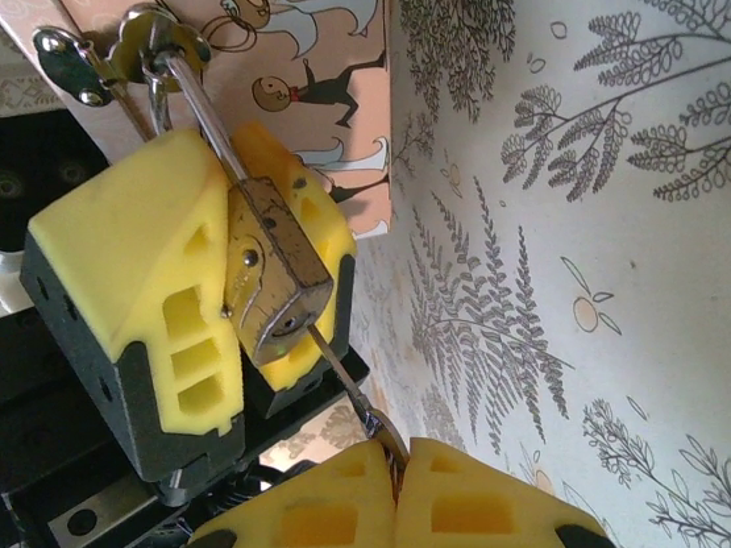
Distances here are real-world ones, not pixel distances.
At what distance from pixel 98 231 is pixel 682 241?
99 millimetres

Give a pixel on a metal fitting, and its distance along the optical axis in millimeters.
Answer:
(148, 40), 115 millimeters

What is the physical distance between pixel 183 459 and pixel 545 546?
0.277 ft

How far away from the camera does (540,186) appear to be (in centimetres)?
11.6

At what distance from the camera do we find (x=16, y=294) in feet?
0.529

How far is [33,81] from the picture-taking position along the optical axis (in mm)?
614

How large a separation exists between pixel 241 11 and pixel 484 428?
0.158 m

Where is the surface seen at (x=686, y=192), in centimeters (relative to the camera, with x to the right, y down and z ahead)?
(4.9, -1.2, 7.5)

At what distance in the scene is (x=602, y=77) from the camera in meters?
0.088

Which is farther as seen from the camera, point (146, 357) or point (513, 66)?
point (513, 66)

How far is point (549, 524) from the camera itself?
6.3cm

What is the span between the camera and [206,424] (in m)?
0.115

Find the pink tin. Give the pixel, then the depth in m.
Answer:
[312,77], 0.130 m

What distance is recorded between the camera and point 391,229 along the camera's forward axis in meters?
0.272

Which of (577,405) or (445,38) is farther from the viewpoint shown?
(445,38)

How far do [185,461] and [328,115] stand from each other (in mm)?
93

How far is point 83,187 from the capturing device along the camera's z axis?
97mm

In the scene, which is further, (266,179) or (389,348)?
(389,348)

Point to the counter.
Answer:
[595, 287]

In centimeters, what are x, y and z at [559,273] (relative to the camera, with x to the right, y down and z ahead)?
(4.5, 0.0, 11.6)

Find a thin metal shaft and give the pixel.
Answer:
(345, 380)
